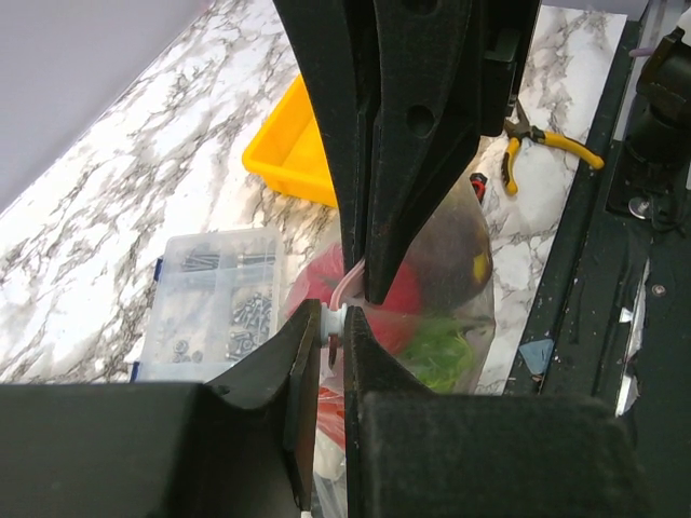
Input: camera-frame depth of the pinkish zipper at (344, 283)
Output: approximately 0.154 m
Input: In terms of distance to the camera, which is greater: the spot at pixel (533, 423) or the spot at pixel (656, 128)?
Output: the spot at pixel (656, 128)
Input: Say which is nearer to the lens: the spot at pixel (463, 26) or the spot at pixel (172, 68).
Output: the spot at pixel (463, 26)
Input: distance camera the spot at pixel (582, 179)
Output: approximately 0.491 m
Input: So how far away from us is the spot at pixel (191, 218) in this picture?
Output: approximately 0.550 m
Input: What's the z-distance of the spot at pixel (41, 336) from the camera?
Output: approximately 0.496 m
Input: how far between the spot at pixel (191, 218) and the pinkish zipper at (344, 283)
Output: approximately 0.450 m
